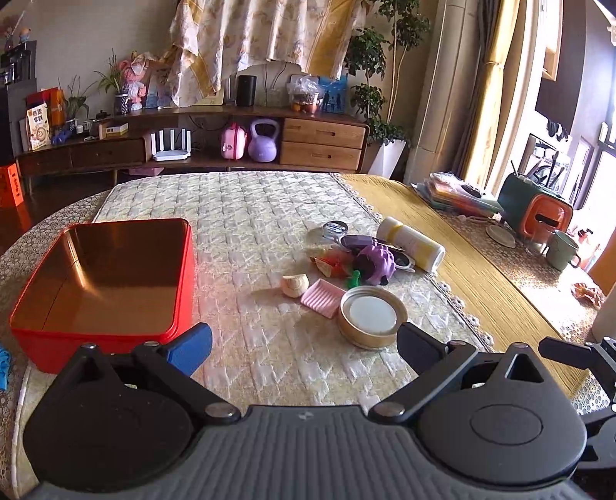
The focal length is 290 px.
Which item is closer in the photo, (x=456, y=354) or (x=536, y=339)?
(x=456, y=354)

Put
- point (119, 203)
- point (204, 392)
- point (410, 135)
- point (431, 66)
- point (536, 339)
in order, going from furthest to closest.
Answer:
1. point (410, 135)
2. point (431, 66)
3. point (119, 203)
4. point (536, 339)
5. point (204, 392)

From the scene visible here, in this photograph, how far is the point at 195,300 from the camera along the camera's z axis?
1.009 feet

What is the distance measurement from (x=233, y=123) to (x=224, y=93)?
26.6 cm

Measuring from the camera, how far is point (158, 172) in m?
1.79

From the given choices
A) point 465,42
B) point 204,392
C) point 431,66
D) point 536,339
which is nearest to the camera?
point 204,392

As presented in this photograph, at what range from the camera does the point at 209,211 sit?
1.561 ft

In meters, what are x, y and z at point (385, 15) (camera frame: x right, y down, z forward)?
(0.519, -1.539, 1.309)

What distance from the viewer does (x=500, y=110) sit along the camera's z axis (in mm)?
1329

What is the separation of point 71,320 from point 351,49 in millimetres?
1881

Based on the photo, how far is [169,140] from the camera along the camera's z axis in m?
1.61

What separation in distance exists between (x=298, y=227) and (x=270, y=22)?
1.63 meters

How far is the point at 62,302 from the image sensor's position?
9.95 inches

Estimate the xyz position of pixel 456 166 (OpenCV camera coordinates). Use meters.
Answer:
(0.984, -0.587, 1.631)

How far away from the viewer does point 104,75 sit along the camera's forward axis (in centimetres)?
133.4

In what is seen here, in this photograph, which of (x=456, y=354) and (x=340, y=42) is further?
(x=340, y=42)

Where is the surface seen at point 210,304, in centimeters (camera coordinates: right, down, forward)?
(-10.5, 5.4, 30.8)

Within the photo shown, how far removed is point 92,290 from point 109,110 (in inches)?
75.84

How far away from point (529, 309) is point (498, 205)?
0.36 metres

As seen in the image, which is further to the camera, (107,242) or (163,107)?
(163,107)

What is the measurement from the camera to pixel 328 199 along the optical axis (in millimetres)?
569

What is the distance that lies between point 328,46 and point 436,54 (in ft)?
2.31

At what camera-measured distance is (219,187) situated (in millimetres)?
557
